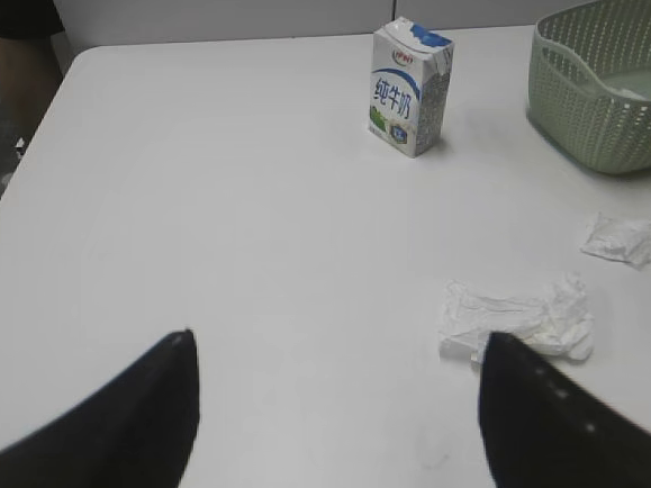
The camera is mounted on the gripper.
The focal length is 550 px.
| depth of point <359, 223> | 0.47 m |
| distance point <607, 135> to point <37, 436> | 0.48 m |
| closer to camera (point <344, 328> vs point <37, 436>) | point <37, 436> |
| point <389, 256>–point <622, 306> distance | 0.17 m |
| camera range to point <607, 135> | 0.45 m |
